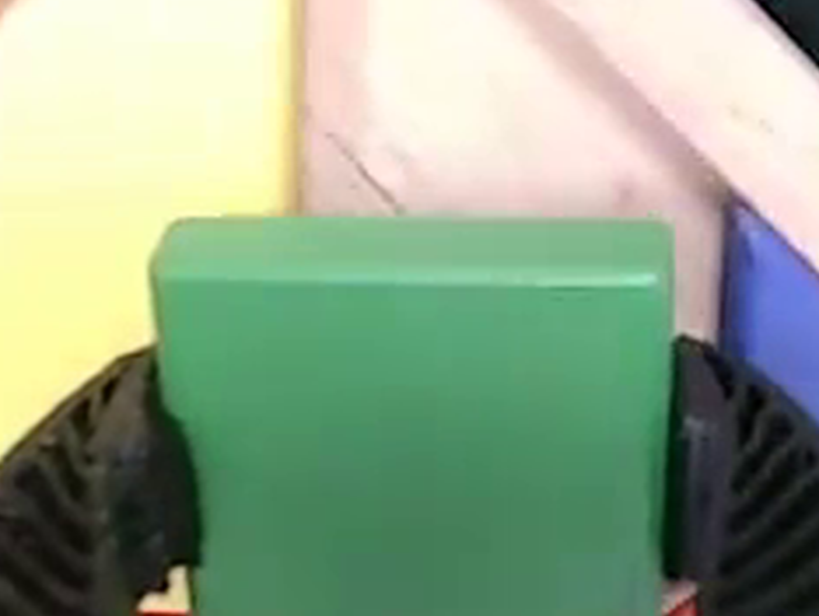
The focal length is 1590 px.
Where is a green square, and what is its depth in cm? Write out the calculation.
Position in the image: (418, 407)
Edges: (191, 444), (667, 452)
Size in pixels = √((667 - 191)² + (452 - 444)²) = 476 px
Real size ≈ 3.5 cm
Distance = focal length × real size / size in pixels = 1590 × 3.5 / 476 = 11.7 cm
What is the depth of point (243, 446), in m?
0.118
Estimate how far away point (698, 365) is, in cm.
12.0
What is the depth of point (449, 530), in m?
0.119
